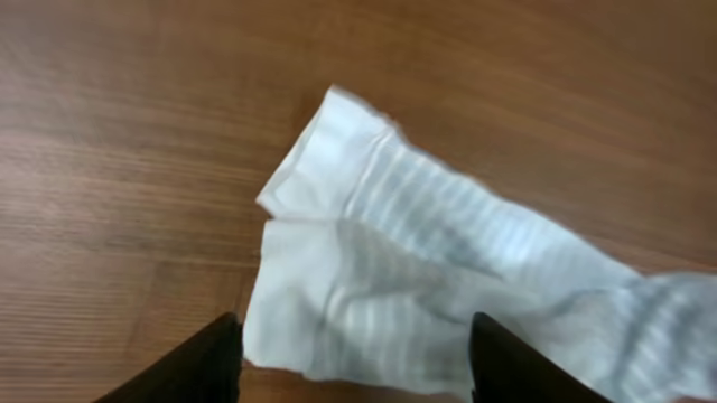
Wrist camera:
[request] How far forward, along the gripper's axis, is the pale striped garment at x=399, y=251 from the tips of the jaws? Answer in a sentence.
[reply] Projected onto the approach axis, the distance from the fingertips to the pale striped garment at x=399, y=251 comes to 8.9 centimeters.
[request] left/right distance from the fingertips to the pale striped garment at x=399, y=251
Answer in a sentence.
[reply] Centering the tool tip on the pale striped garment at x=399, y=251 calls for a sideways translation of 2.2 centimeters right.
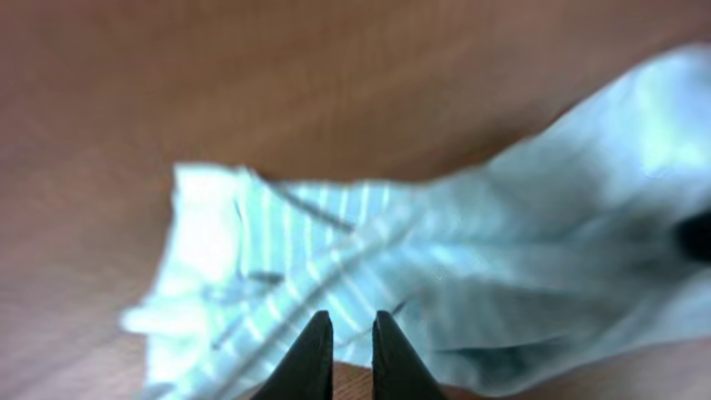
[request] How far forward, along the gripper's axis, is the pale striped garment at x=527, y=271 from the tips of the jaws? Answer in a sentence.
[reply] Projected onto the approach axis, the distance from the fingertips to the pale striped garment at x=527, y=271 comes to 6.6 centimeters.
[request] left/right distance from the fingertips to the pale striped garment at x=527, y=271
Answer in a sentence.
[reply] Centering the tool tip on the pale striped garment at x=527, y=271 calls for a sideways translation of 8.1 centimeters right.
